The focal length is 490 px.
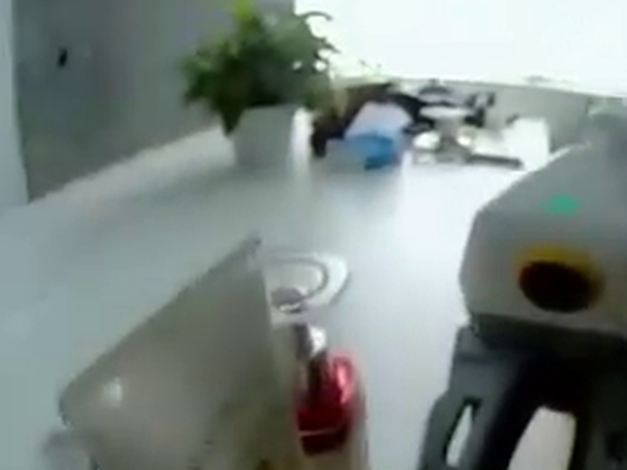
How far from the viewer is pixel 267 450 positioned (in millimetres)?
100

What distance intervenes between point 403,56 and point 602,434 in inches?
90.00

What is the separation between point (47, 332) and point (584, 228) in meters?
0.52

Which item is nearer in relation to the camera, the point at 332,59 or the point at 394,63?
the point at 332,59

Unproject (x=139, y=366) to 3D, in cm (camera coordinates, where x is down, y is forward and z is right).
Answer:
(1.9, 7.2, -2.8)

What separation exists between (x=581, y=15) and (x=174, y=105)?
2108 millimetres

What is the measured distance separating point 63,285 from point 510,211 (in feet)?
1.94

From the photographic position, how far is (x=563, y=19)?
1863 millimetres

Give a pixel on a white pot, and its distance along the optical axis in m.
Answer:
(264,137), 0.994 m

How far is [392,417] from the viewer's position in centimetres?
30.3

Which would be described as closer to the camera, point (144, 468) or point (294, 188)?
point (144, 468)

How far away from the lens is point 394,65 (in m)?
2.23

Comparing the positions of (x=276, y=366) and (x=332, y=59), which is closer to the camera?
(x=276, y=366)

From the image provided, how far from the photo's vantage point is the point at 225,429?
8.8cm

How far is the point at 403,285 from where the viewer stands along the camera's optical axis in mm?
477

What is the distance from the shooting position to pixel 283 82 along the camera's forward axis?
95.1 cm

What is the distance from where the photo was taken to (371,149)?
3.033 feet

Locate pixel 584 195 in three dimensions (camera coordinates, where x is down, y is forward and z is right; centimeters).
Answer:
(-1.4, 12.8, 7.8)
